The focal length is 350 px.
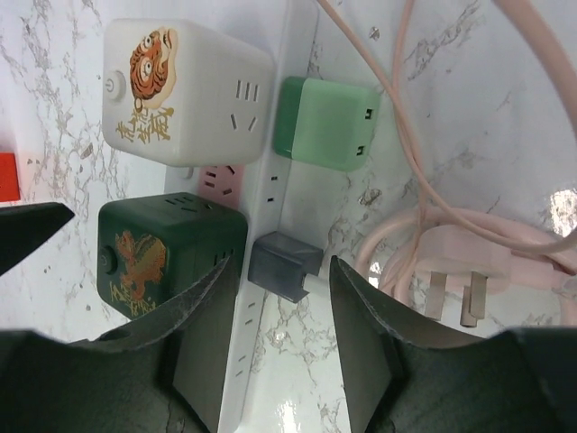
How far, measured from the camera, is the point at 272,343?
9.59 inches

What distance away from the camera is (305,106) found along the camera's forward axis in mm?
173

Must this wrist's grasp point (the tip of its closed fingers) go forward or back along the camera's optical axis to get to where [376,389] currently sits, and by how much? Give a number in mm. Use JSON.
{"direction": "back", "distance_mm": 75}

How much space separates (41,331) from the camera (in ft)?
1.492

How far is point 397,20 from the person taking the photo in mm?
171

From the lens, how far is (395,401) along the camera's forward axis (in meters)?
0.064

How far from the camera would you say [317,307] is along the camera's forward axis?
0.719ft

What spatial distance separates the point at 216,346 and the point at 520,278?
0.396 ft

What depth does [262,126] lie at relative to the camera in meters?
0.177

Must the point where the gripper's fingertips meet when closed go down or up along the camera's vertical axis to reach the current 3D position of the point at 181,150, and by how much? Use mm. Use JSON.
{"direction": "up", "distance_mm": 47}

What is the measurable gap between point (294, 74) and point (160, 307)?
0.145 m

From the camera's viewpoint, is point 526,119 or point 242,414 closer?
point 526,119

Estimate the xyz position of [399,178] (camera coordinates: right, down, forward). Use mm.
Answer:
(58, -20, 181)

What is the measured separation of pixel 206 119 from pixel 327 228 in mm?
97

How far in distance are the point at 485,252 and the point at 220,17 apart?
8.22 inches

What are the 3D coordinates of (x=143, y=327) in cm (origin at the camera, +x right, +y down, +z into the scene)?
(-3.2, 2.5, 7.8)

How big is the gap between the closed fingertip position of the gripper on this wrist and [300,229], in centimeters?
7.0

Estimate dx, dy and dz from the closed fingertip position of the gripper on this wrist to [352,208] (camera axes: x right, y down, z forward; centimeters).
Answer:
(3.9, -2.5, 4.8)

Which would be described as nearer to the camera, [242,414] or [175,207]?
[175,207]

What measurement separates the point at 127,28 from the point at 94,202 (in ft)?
0.792

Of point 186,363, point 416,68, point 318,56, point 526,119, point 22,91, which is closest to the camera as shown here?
point 186,363

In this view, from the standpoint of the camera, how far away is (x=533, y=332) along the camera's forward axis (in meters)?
0.035

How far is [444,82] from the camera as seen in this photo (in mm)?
163

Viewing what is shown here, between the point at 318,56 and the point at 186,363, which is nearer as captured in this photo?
the point at 186,363

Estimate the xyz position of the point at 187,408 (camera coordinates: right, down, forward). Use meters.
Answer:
(-0.021, 0.041, 0.076)

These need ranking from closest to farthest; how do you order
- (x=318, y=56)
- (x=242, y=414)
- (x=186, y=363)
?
(x=186, y=363) → (x=318, y=56) → (x=242, y=414)

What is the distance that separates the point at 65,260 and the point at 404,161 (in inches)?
15.04
